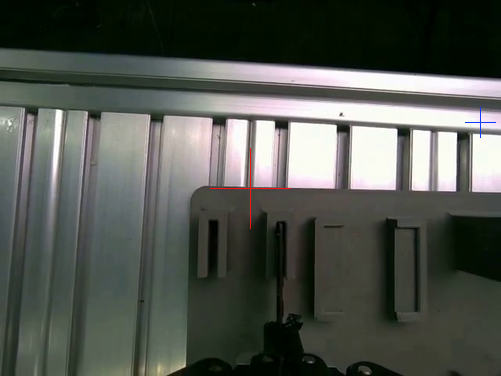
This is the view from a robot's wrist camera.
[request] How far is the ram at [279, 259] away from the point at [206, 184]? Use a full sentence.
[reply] distance from the ram at [279, 259] to the point at [206, 184] is roughly 2.5 inches
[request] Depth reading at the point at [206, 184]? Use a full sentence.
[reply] The estimated depth of the point at [206, 184] from the camera is 7.6 inches.
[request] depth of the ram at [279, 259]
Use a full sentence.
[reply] The camera is separated from the ram at [279, 259] by 6.9 inches.
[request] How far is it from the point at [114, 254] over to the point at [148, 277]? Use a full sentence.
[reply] Between the point at [114, 254] and the point at [148, 277], the distance is 1.0 inches.
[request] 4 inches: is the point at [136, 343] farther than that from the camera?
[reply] Yes
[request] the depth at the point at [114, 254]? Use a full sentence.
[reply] The point at [114, 254] lies at roughly 7.5 inches from the camera.
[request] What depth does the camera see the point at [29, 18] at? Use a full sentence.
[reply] The estimated depth of the point at [29, 18] from the camera is 37.6 inches.
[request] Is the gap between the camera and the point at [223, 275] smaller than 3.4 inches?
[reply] No
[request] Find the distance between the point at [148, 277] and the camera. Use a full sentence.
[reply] Seen from the camera, the point at [148, 277] lies at a depth of 7.5 inches.
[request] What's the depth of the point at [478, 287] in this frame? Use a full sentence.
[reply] The distance from the camera to the point at [478, 287] is 7.6 inches.
